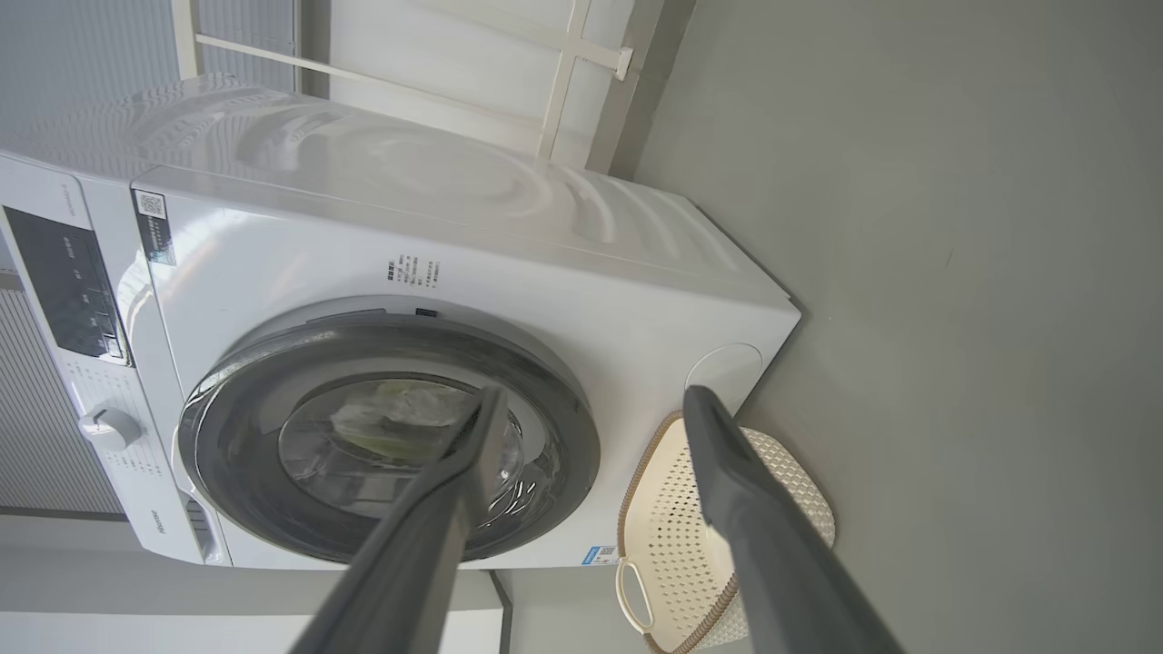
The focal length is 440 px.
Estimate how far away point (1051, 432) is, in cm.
30.3
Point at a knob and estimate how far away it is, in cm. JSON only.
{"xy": [108, 426], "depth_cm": 43.7}
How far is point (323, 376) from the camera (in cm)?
42.7
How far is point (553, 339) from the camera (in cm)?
47.7
